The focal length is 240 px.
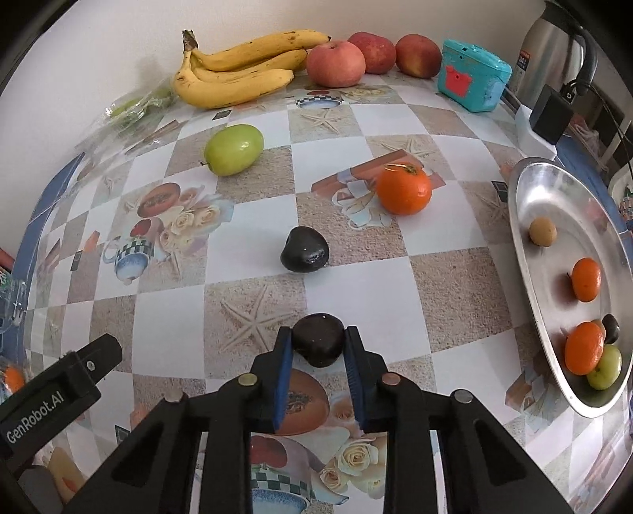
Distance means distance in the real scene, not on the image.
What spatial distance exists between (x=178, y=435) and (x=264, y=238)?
12.9 cm

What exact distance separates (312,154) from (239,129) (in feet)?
0.209

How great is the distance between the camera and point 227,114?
0.746ft

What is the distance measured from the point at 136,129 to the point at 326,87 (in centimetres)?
31.8

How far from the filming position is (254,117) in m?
0.216

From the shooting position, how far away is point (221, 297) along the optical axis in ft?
0.475

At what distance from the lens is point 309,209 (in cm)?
16.3

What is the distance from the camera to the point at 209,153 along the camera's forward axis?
15.8 centimetres

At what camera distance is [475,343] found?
119mm

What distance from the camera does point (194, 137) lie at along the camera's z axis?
21.7cm

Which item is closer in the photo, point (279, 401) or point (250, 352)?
point (279, 401)

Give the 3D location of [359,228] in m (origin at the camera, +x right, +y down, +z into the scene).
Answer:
(0.028, -0.028, 0.155)

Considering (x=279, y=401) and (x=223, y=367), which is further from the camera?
(x=223, y=367)

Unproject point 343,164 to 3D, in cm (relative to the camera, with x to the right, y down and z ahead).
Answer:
(2.2, -8.5, 17.8)

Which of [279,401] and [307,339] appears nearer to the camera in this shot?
[279,401]

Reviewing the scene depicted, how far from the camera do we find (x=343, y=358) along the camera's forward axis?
12.5 cm

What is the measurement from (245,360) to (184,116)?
12.97 inches

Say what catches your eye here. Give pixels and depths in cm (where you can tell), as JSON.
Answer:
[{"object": "plum", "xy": [319, 340], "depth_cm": 11.1}, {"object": "dark fruit", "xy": [305, 250], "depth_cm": 13.0}, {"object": "steel dish", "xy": [526, 253]}, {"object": "green fruit", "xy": [234, 149], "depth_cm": 15.9}, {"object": "orange", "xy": [404, 190], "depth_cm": 13.3}]
